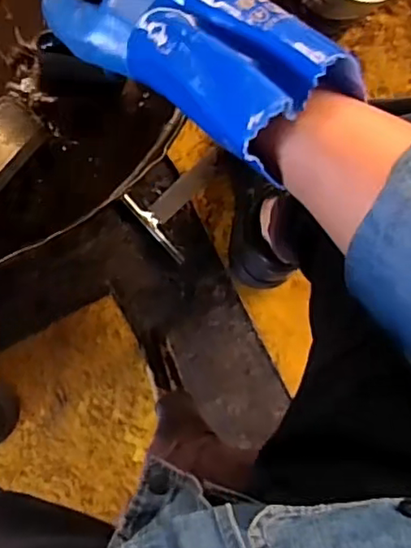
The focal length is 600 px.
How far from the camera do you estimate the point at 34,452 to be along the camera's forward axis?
778mm

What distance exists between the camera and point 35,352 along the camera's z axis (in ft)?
2.49

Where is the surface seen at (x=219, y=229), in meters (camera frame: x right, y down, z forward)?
(0.017, -0.059, 0.770)

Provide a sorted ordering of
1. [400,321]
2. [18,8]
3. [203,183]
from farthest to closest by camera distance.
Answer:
[203,183]
[18,8]
[400,321]

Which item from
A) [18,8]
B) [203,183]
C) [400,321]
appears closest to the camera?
[400,321]

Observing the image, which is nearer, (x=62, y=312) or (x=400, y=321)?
(x=400, y=321)

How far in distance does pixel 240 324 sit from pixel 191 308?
0.07 m

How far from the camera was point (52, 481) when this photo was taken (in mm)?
787

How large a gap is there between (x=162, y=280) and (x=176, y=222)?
0.08 meters

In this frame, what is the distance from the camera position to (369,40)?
77.9 centimetres

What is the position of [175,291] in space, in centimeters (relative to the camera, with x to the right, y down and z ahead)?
(-4.0, 2.2, 78.2)

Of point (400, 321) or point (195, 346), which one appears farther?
point (195, 346)

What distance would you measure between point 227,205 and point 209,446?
31.8cm

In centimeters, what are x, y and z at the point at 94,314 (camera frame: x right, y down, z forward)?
(-14.3, 5.1, 76.4)

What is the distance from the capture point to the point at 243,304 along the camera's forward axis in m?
0.80

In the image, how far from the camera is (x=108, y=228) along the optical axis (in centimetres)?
75.0

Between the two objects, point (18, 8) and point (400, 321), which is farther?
point (18, 8)

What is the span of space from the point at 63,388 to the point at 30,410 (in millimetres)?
50

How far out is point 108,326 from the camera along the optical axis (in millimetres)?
767

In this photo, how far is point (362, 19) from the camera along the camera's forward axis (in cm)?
75.9

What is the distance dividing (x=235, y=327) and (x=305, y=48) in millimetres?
548

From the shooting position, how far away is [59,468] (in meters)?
0.79

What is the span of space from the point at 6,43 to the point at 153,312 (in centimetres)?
41.8
